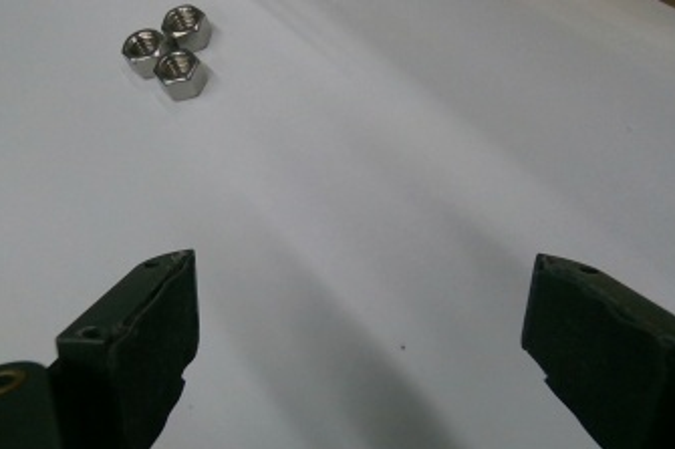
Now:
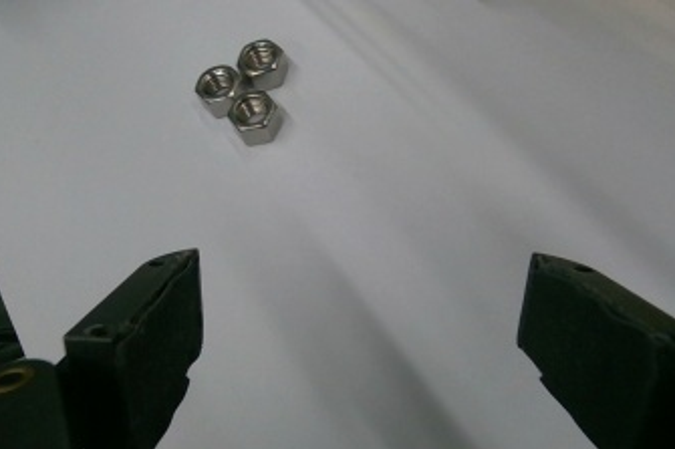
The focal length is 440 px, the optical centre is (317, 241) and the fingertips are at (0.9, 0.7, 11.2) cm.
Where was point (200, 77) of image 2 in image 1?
[127, 39]
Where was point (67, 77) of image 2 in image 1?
out of view
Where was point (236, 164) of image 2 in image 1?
[166, 121]
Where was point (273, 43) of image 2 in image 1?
[194, 7]
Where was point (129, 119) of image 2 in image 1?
[59, 84]
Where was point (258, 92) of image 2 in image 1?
[183, 50]
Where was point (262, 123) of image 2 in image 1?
[186, 77]
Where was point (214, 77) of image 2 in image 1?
[140, 40]
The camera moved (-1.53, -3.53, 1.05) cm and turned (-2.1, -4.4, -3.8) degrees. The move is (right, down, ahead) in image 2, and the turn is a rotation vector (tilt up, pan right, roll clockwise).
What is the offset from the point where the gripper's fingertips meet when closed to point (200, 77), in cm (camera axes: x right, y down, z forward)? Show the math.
Match in image 1: (127, 39)
Lens distortion: small
Corrected for the turn = (127, 39) rotated by (2.1, 4.4, 3.8) degrees = (177, 14)
Shift in y = 14 - 77 = -63 px
Pixels from centre = 14 - 241 = -227 px
Depth = (focal length × move down - pixels from centre × move ahead) / shift = (440 × (-3.53) - (-227) × 1.05) / (-63) = (-1553.2 - (-238.35)) / (-63) = -1314.85 / (-63) = 20.9 cm
Right of the camera = (x - centre x) × depth / focal length = (200 - 317) × 20.9 / 440 = -5.6 cm
Down from the camera = (y - centre y) × depth / focal length = (77 - 241) × 20.9 / 440 = -7.8 cm
From the fingertips = (right, down, depth) - fingertips = (-5.6, -7.8, 20.9) - (0.9, 0.7, 11.2) = (-6.5, -8.5, 9.7) cm
Between the fingers? no
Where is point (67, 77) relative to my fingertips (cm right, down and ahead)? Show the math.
Match in image 1: out of view, so can't triangulate
Depth by eye ≈ 24.1 cm
Right of the camera ≈ -13.9 cm
Down from the camera ≈ -9.1 cm
From the fingertips = (right, down, depth) - fingertips = (-13.9, -9.1, 24.1) - (0.9, 0.7, 11.2) = (-14.8, -9.8, 12.9) cm
Between the fingers? no
